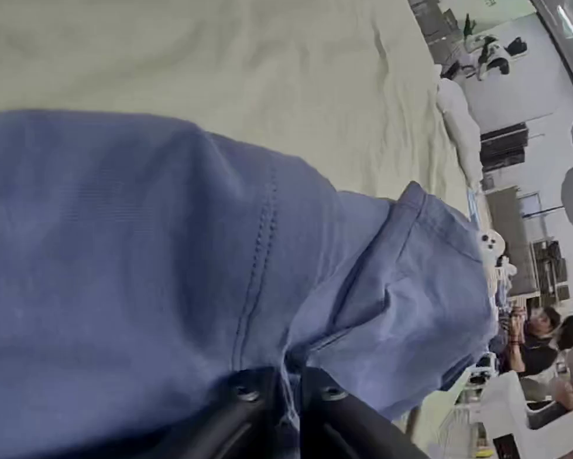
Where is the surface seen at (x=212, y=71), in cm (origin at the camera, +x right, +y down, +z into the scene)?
(-3.2, -6.8, 13.1)

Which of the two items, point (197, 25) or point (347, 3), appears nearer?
point (197, 25)

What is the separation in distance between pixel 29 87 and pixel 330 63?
0.211 meters

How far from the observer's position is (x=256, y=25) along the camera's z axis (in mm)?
164

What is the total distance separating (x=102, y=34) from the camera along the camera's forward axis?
0.089 m

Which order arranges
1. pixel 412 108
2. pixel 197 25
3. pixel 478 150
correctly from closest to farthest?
pixel 197 25, pixel 412 108, pixel 478 150

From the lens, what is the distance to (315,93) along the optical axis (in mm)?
202

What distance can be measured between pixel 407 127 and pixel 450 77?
424.9cm

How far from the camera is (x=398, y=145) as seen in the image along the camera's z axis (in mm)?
316

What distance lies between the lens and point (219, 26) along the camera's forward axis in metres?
0.138

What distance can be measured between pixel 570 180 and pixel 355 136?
4.167 m

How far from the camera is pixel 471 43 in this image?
333.7 cm

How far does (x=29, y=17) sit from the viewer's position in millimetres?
67

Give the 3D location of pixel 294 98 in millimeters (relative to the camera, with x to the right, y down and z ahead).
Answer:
(5, -74, 180)

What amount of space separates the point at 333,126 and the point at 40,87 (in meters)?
0.174

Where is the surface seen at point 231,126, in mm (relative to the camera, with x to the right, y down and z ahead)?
(-23, -44, 136)

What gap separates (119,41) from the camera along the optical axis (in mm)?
95

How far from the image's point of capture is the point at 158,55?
0.355 feet

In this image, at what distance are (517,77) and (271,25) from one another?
5.465 meters

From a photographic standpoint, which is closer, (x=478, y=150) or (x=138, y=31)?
(x=138, y=31)

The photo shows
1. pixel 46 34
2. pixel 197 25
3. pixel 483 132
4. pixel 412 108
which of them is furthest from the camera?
pixel 483 132

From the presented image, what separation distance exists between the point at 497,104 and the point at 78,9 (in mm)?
5289
